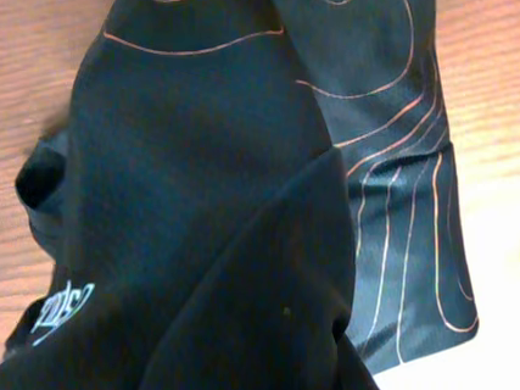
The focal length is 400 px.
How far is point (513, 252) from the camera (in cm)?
23.1
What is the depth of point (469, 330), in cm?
24.5
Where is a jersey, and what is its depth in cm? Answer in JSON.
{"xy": [224, 200], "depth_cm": 11.6}
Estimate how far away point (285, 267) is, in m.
0.096
